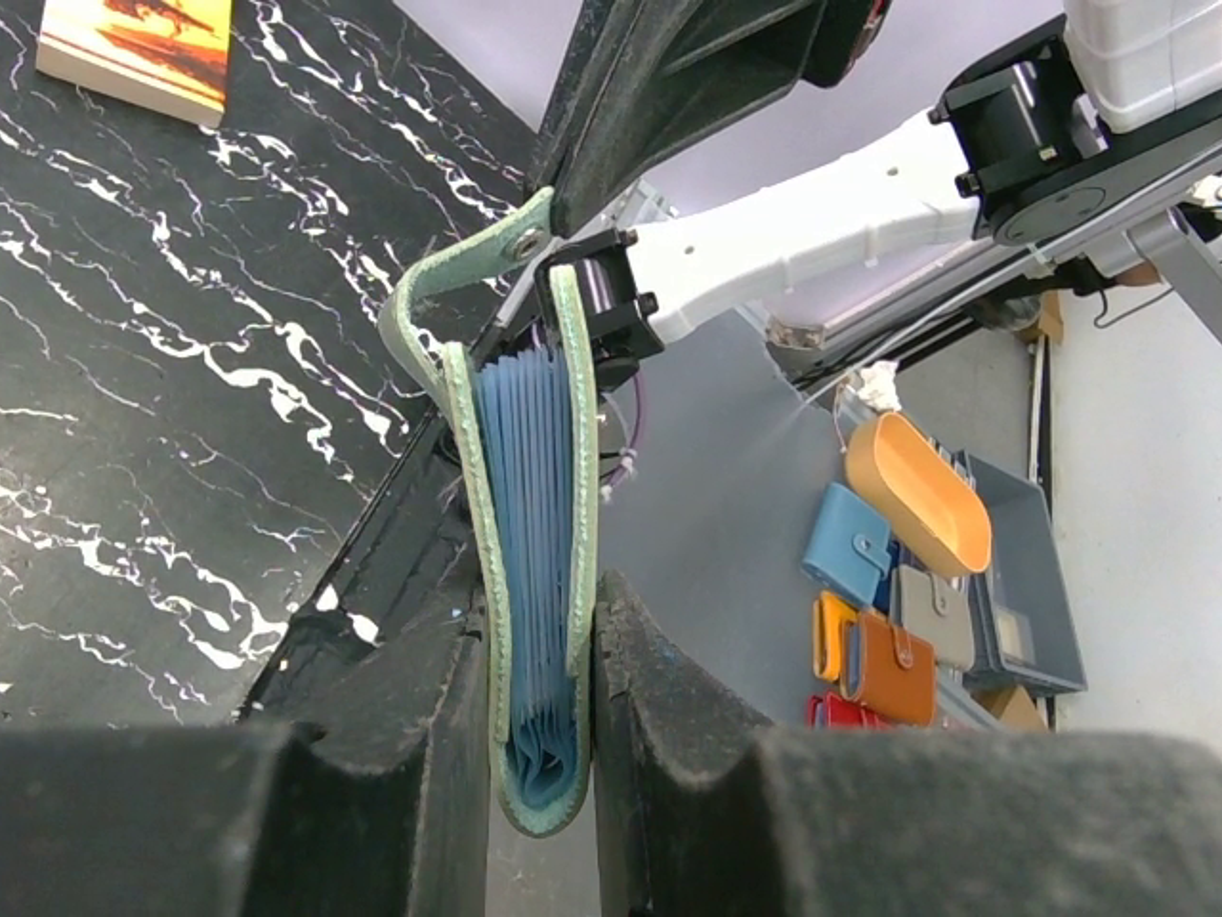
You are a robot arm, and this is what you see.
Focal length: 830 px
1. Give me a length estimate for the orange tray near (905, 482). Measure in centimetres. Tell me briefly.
close to 19.9 cm
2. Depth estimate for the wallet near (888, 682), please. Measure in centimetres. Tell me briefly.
About 70.1 cm.
